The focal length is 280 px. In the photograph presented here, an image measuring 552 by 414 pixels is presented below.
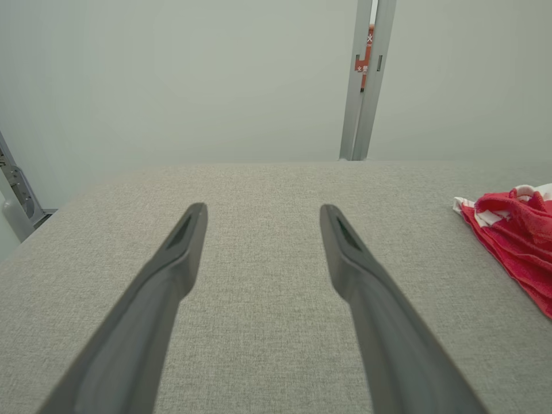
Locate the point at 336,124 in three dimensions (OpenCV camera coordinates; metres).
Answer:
(0.156, -0.217, 0.743)

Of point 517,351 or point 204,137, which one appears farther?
point 204,137

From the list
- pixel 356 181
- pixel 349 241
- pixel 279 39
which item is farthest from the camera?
pixel 279 39

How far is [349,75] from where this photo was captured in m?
0.676

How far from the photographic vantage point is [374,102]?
0.714 m

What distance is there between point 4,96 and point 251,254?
87.5 centimetres

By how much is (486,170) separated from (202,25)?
0.622 meters

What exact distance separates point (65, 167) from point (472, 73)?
3.706 feet

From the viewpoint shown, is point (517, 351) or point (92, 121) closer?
point (517, 351)

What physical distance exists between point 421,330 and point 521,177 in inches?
19.46

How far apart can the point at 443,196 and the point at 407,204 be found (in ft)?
0.176

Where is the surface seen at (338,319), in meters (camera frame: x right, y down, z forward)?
(0.049, 0.089, 0.228)

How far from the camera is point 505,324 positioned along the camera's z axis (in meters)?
0.226

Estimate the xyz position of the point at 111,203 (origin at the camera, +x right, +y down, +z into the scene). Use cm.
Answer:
(-23.1, -0.4, 37.6)

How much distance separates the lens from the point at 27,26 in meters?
0.577

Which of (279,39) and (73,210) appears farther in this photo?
(279,39)

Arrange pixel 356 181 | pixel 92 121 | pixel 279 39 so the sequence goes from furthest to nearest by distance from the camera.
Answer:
pixel 92 121
pixel 279 39
pixel 356 181

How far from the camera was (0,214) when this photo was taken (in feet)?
1.917

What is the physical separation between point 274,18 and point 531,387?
0.698m

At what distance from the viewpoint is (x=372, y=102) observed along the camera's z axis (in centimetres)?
71.4

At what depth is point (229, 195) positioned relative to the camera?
1.238ft

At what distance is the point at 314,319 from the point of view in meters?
0.228

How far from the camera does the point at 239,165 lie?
0.464 m
